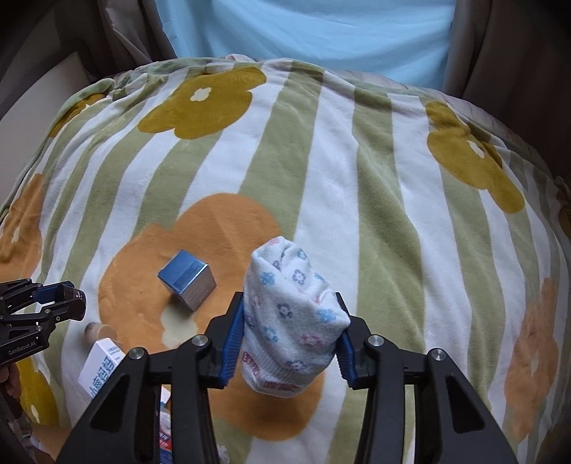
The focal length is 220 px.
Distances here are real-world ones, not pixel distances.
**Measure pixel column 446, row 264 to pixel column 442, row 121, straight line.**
30.7 centimeters

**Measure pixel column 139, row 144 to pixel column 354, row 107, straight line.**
39.1 centimeters

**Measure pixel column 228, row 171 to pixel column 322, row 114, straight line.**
18.9 centimeters

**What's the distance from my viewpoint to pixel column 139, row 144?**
28.3 centimeters

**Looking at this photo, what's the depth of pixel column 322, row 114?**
31.3 centimeters

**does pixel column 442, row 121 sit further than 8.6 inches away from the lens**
Yes

